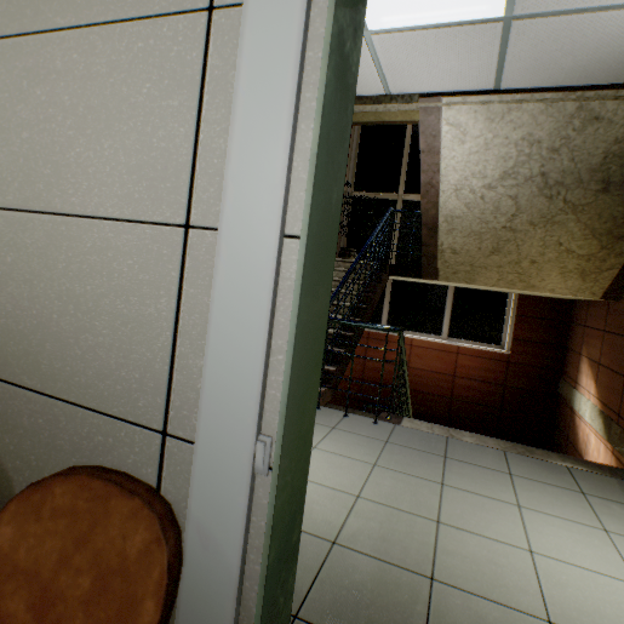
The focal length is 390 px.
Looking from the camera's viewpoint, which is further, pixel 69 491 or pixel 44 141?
pixel 44 141

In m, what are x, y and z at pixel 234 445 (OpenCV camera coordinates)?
(-0.16, 0.28, 0.84)

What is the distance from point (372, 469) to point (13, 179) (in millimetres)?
2730

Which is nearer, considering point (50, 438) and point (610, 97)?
point (50, 438)

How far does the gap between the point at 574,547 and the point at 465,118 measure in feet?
11.9

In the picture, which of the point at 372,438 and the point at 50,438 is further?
the point at 372,438

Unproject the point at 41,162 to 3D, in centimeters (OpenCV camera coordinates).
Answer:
(-74, -41, 106)

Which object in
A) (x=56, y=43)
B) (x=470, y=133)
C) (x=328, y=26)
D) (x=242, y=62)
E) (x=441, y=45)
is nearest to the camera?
(x=328, y=26)

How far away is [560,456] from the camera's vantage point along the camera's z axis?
3.61 meters

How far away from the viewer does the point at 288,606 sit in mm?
1035

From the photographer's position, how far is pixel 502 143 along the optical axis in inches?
152

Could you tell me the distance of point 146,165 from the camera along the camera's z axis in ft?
3.06

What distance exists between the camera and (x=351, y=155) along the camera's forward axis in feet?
29.7

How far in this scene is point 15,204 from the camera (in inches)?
43.6

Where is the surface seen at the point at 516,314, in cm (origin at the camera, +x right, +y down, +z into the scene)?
(425, 3, 794)

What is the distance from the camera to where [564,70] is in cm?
303

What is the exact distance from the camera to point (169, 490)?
0.94 meters

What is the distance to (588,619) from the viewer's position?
1769 millimetres

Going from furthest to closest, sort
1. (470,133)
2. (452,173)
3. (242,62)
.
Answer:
(452,173)
(470,133)
(242,62)

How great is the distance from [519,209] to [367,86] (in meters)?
2.31

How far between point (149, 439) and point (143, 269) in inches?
16.1

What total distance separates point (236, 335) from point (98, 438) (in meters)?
0.51

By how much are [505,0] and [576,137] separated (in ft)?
5.82
